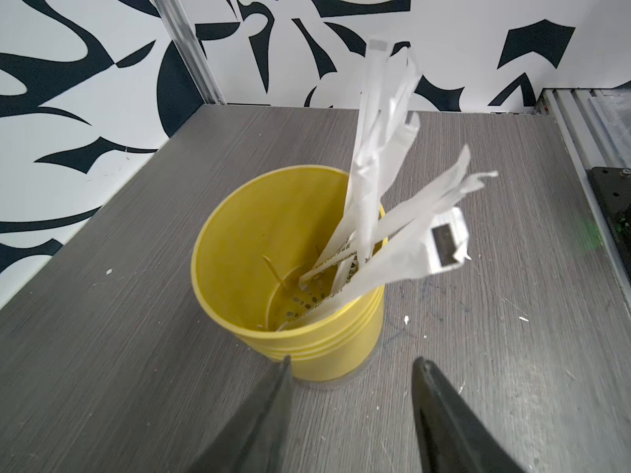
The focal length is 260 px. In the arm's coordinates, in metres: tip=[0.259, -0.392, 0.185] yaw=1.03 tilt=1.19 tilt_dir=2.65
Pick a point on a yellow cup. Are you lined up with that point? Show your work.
Yellow cup: at (278, 217)
Spot straight below the gripper: (372, 431)
Error right in the picture ≈ -0.059 m
Error up in the picture ≈ 0.117 m
Picture right, in the arm's axes = (cos(yaw), sin(yaw)) = (cos(1.03), sin(1.03)) = (0.515, 0.857)
Picture up, in the arm's axes = (-sin(yaw), cos(yaw)) = (-0.857, 0.515)
Move = error right * picture right + error up * picture up = -0.059 * (0.515, 0.857) + 0.117 * (-0.857, 0.515) = (-0.131, 0.010) m
Target = tip + move = (0.259, -0.392) + (-0.131, 0.010) = (0.128, -0.382) m
Length of the move = sqrt((-0.131)^2 + 0.010^2) = 0.131 m
Lined up (within 0.02 m)? 0.131 >= 0.02, so no
